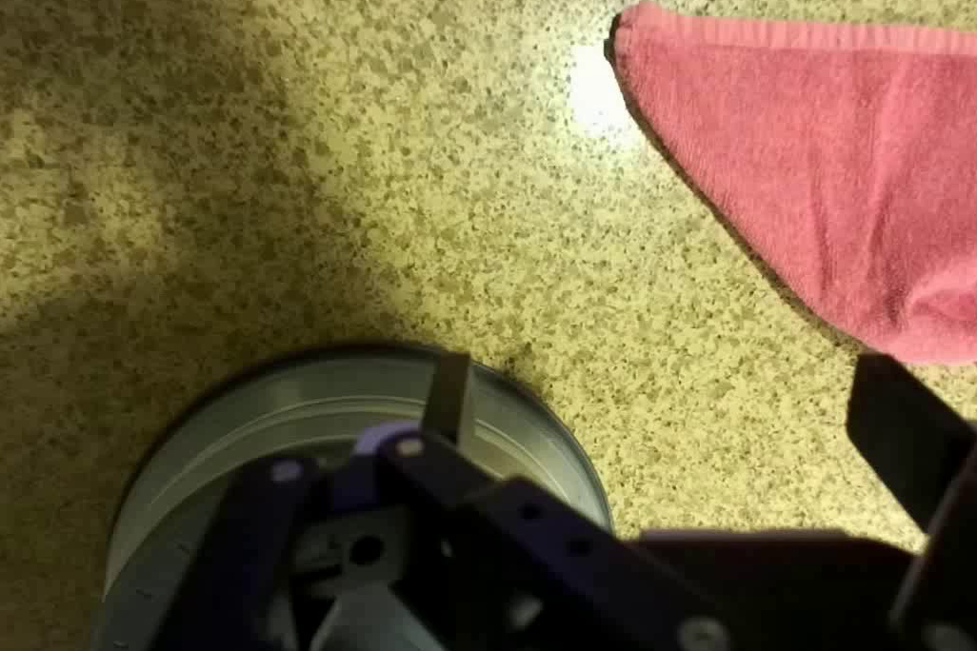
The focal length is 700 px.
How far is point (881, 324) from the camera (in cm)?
34.6
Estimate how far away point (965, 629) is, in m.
0.070
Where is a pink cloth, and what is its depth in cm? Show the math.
Pixel: (877, 140)
Opposite edges: (856, 337), (879, 26)
Size in the image = sqrt((879 - 856)**2 + (337 - 26)**2) = 312 px
Physical size ~ 15.6 cm
Depth = focal length * physical size / size in the image = 700 * 15.6 / 312 = 35.0 cm
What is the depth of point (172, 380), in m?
0.339
